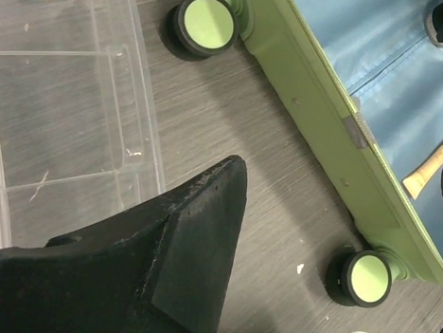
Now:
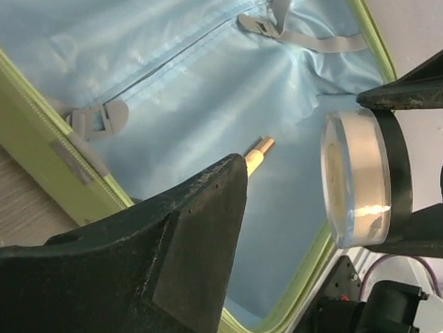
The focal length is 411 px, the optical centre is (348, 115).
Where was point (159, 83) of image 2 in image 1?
[378, 86]
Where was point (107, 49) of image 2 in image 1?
[349, 59]
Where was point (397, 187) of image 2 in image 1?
moved
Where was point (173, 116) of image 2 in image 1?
[387, 112]
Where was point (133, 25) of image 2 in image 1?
[365, 41]
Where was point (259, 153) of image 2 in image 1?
out of view
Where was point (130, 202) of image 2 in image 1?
[386, 164]
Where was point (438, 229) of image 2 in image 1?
moved
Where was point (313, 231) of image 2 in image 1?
out of view
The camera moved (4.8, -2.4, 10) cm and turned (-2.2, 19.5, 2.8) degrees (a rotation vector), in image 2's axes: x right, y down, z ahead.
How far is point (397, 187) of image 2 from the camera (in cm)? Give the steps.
Match in image 1: it moved, so can't triangulate
Estimated depth: about 16.3 cm
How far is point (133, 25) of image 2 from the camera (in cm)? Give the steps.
Match in image 1: (365, 41)
Lens distortion: small
Without the rotation = (365, 41) rotated by (2.2, -19.5, -2.8) degrees = (217, 23)
Shift in x = 217 - 133 = 84 px
Pixels from centre = 217 - 348 = -131 px
Depth = (focal length * move right - pixels from centre * move ahead) / shift = (411 * 4.8 - (-131) * 10) / 84 = (1972.8 - (-1310)) / 84 = 3282.8 / 84 = 39.1 cm
